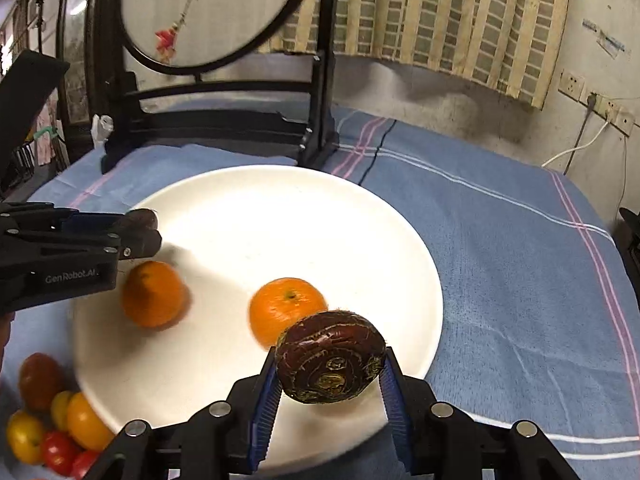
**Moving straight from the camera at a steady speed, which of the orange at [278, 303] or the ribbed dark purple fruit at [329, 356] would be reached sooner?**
the ribbed dark purple fruit

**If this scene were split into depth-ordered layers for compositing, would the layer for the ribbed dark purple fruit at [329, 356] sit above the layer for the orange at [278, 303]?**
yes

